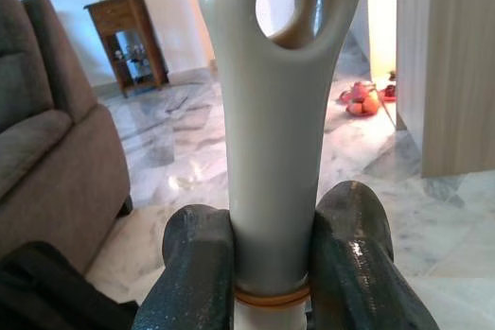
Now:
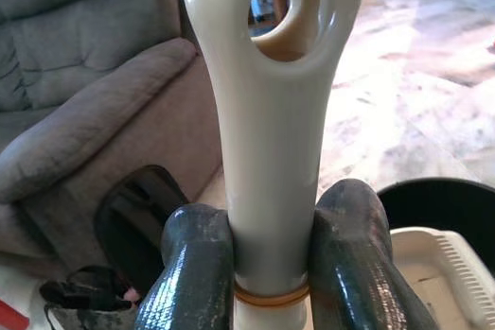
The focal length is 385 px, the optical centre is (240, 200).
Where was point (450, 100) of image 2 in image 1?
hidden
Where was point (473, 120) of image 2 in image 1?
[333, 161]
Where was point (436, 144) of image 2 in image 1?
hidden
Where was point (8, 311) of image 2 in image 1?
out of view
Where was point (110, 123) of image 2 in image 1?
out of view
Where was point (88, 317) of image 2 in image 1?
out of view
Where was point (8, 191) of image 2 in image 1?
out of view
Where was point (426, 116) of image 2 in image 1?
hidden
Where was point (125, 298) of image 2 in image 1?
out of view
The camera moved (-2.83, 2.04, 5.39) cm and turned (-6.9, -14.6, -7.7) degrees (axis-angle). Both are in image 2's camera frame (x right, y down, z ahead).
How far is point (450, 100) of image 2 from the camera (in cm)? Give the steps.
In image 1: hidden, so can't triangulate
Depth ≈ 140.2 cm
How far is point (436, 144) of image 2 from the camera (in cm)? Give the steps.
In image 1: hidden, so can't triangulate
Depth ≈ 123.4 cm
